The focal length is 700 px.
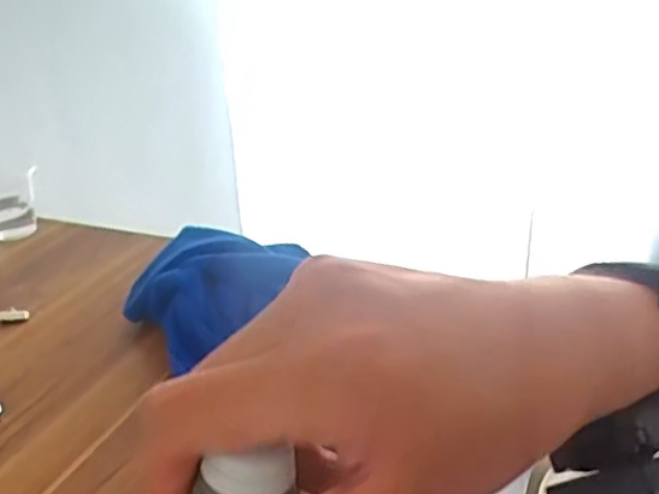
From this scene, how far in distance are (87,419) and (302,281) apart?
38.6 centimetres

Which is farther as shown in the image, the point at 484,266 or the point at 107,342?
the point at 484,266

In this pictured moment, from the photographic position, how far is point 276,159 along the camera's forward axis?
1.455 metres

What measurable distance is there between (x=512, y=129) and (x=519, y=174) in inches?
7.52

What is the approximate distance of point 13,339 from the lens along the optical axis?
2.008 feet

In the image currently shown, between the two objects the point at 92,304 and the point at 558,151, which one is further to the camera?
the point at 558,151

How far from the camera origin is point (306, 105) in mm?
1251

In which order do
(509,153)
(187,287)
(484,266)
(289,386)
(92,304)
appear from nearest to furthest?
(289,386), (187,287), (92,304), (509,153), (484,266)

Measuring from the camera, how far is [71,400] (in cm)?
52.1

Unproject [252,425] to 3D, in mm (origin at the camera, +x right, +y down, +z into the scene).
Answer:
(-17, 40, 157)

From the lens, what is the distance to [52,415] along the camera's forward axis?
1.660ft

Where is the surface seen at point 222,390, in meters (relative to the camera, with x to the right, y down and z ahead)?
(-0.025, 0.033, 0.161)

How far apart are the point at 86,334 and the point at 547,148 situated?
0.803 m

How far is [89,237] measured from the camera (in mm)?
821

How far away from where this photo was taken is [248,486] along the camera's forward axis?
0.534ft

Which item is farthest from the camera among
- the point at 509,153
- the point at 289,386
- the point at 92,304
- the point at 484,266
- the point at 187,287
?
the point at 484,266

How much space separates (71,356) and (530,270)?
112.4cm

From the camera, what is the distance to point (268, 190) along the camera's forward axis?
156.2 centimetres

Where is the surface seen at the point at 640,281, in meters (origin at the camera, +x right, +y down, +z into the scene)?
(0.104, 0.012, 0.233)

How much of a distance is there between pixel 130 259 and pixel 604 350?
605mm

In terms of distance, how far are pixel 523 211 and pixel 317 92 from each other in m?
0.443

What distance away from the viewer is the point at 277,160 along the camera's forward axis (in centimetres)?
146.0
